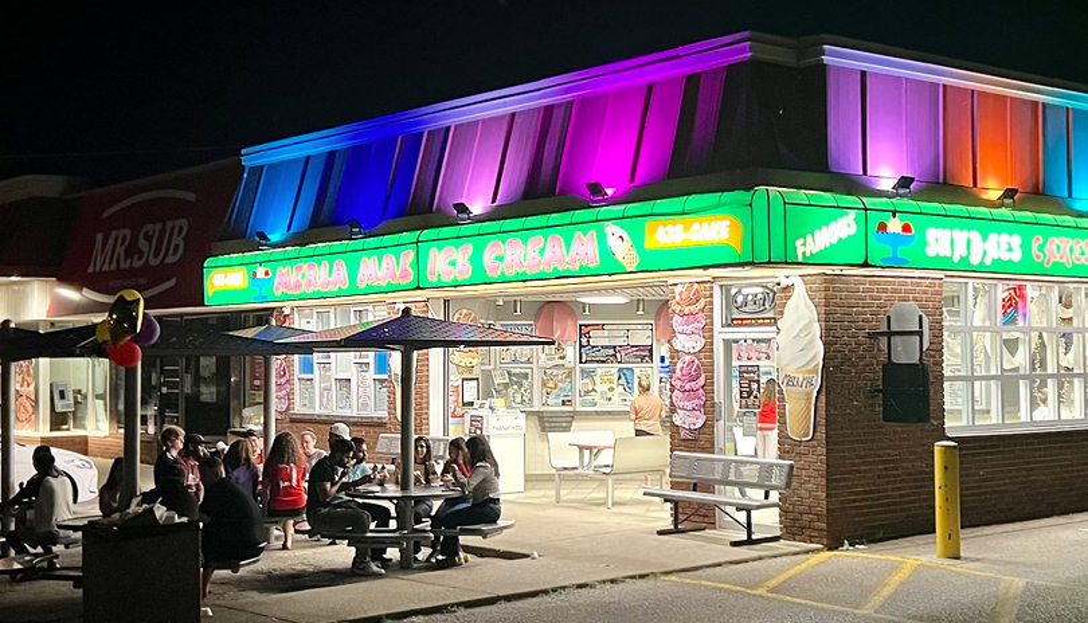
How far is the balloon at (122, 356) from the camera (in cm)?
1127.3
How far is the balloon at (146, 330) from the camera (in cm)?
1183.6
